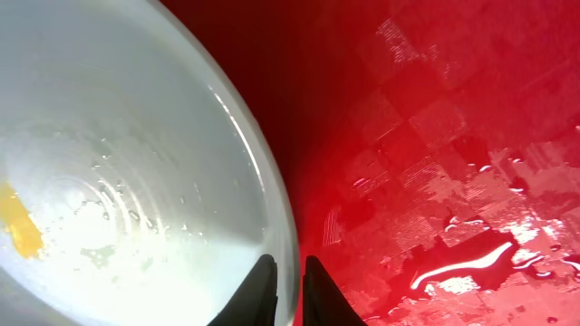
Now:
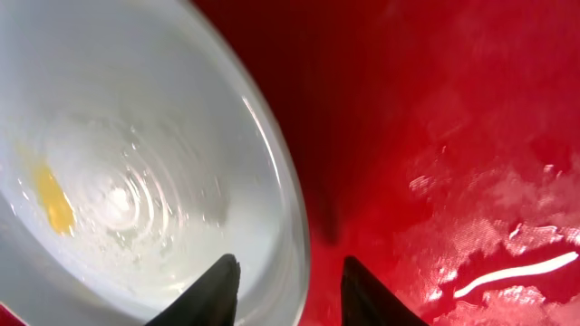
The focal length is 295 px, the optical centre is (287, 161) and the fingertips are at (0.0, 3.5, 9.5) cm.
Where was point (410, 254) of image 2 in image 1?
[358, 252]
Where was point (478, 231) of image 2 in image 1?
[417, 228]
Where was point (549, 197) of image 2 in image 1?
[474, 193]
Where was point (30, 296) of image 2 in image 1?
out of view
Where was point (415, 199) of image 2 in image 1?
[358, 200]
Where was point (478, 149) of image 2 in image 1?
[409, 150]
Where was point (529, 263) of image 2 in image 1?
[464, 255]
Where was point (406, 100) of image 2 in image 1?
[342, 105]
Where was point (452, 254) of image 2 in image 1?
[396, 251]
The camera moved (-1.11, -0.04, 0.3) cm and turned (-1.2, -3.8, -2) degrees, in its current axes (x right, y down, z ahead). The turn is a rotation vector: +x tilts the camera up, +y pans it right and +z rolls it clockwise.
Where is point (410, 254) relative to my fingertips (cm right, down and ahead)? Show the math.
In image 1: (358, 252)
Lens distortion: small
With the camera's turn undone = (358, 252) rotated by (1.2, 3.8, 2) degrees = (375, 250)
Parallax in x = 375 - 410 = -35 px
Pixels from centre = 375 - 287 = 88 px
Depth = (focal length · move right - pixels from centre · move ahead) / parallax = (295 · (-1.11) - 88 · 0.3) / (-35) = (-327.45 - 26.4) / (-35) = -353.85 / (-35) = 10.1 cm
Right of the camera = (x - centre x) · depth / focal length = (410 - 287) · 10.1 / 295 = 4.2 cm
Down from the camera = (y - centre y) · depth / focal length = (254 - 161) · 10.1 / 295 = 3.2 cm
Offset = (right, down, depth) - fingertips = (4.2, 3.2, 10.1) - (0.0, 3.5, 9.5) = (4.2, -0.3, 0.6) cm
Would the fingertips close on that exact spot? maybe
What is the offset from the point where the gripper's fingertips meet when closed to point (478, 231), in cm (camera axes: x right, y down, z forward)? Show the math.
In image 1: (417, 228)
Lens distortion: small
With the camera's turn undone = (417, 228) rotated by (1.2, 3.8, 2) degrees = (438, 229)
Parallax in x = 438 - 478 = -40 px
Pixels from centre = 438 - 287 = 151 px
Depth = (focal length · move right - pixels from centre · move ahead) / parallax = (295 · (-1.11) - 151 · 0.3) / (-40) = (-327.45 - 45.3) / (-40) = -372.75 / (-40) = 9.3 cm
Right of the camera = (x - centre x) · depth / focal length = (478 - 287) · 9.3 / 295 = 6.0 cm
Down from the camera = (y - centre y) · depth / focal length = (231 - 161) · 9.3 / 295 = 2.2 cm
Offset = (right, down, depth) - fingertips = (6.0, 2.2, 9.3) - (0.0, 3.5, 9.5) = (6.0, -1.3, -0.2) cm
Would the fingertips close on that exact spot? no
